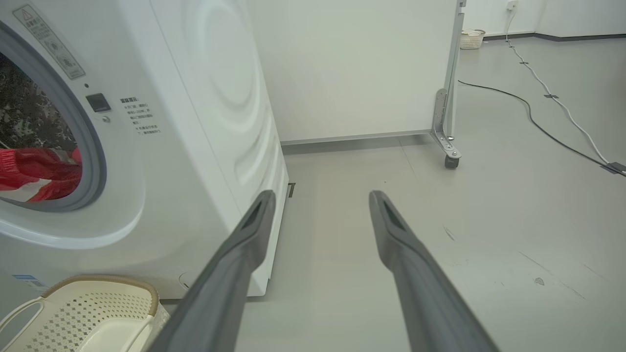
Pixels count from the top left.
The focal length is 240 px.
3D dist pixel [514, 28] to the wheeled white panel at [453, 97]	2568 millimetres.
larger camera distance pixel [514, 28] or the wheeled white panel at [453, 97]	Pixel [514, 28].
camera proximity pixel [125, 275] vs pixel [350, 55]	Pixel [125, 275].
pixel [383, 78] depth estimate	783 millimetres.
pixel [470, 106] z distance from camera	1208 millimetres.
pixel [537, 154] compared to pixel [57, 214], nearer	Pixel [57, 214].
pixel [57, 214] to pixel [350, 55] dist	800 millimetres.
